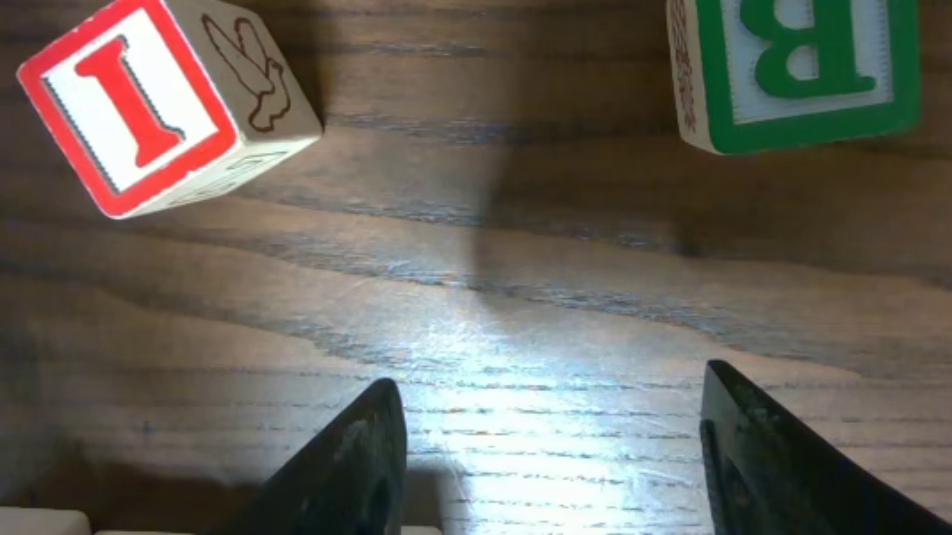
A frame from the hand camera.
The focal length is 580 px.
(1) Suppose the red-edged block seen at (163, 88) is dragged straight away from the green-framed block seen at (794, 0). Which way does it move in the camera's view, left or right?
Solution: left
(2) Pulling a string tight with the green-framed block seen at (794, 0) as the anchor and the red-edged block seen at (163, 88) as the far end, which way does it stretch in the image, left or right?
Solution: left
